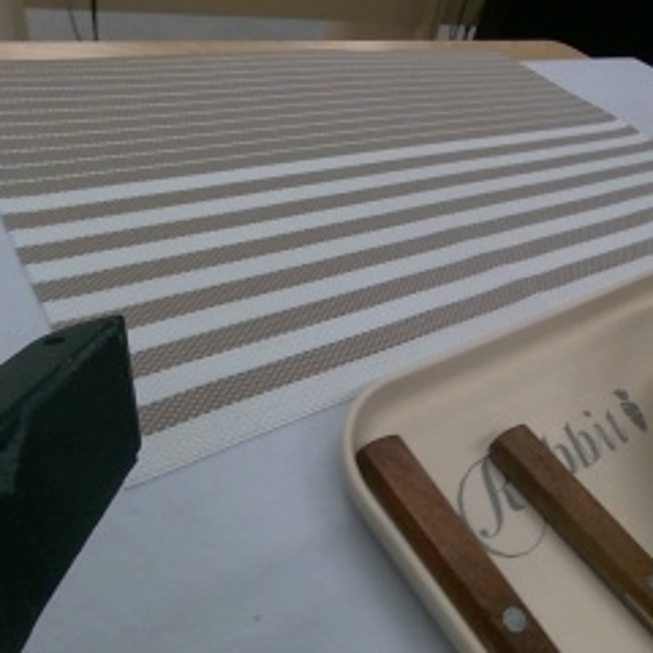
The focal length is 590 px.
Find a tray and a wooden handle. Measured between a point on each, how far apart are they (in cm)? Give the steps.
Tray: at (578, 374), depth: about 24.1 cm
Wooden handle: at (439, 537), depth: about 16.1 cm
Gap in the image plane: about 7.7 cm
Depth gap = 24.1 - 16.1 = 8.0 cm
Total distance = sqrt(gap in the image plane^2 + depth gap^2) = sqrt(7.7^2 + 8.0^2) = 11.1 cm
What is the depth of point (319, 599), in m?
0.157
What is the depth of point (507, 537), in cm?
18.0
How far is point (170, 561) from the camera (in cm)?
15.6
